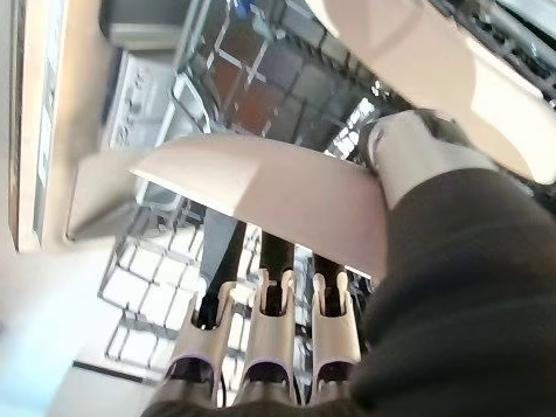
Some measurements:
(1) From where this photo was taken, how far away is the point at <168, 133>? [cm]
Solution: 35.2cm.
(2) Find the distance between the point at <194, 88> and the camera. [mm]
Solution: 318mm.
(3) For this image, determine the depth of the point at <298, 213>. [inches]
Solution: 3.8in.
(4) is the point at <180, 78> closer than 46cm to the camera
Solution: Yes.
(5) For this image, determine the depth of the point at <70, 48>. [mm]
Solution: 312mm.
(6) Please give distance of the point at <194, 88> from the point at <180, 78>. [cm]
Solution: 1.4cm.
